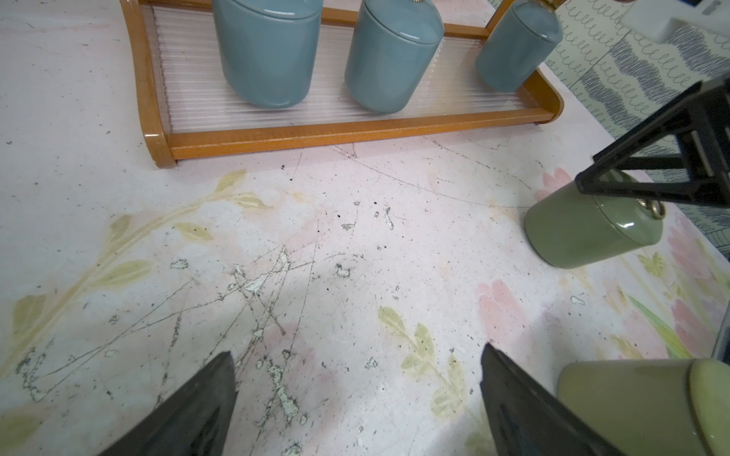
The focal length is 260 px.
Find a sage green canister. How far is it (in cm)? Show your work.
Pixel: (581, 228)
Opposite edges: (587, 194), (606, 258)
Apparent size = √((606 − 587)² + (258 − 194)²) = 67 px
Real size ≈ 6.1 cm
Depth = focal length × real size / apparent size = 260 × 6.1 / 67 = 23.7 cm
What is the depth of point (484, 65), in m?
0.35
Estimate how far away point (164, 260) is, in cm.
16.8
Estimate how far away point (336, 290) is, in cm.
19.5
